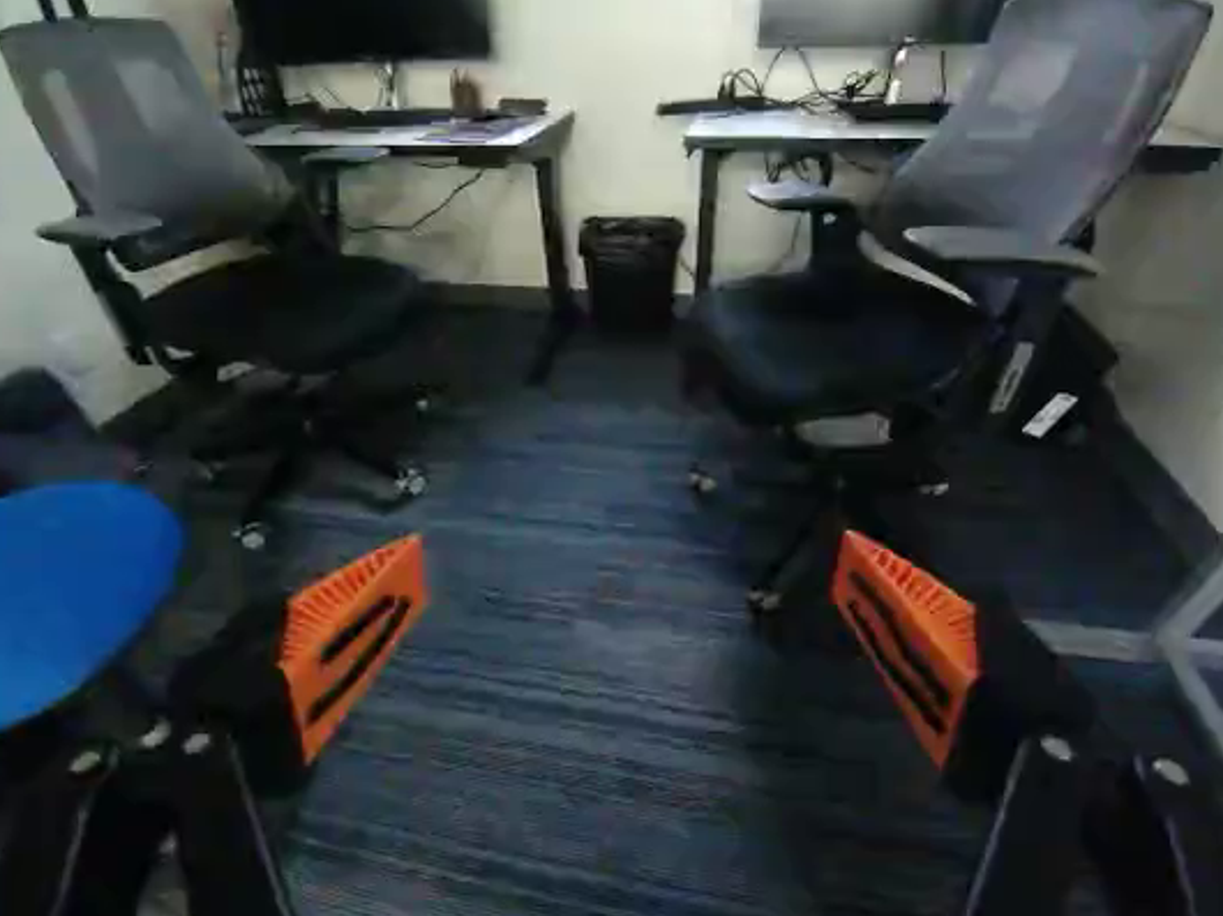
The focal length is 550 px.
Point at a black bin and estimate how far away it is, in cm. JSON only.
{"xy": [631, 252], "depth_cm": 189.6}
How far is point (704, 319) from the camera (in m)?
1.061
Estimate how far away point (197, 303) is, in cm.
117.8
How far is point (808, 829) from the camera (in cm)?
82.6
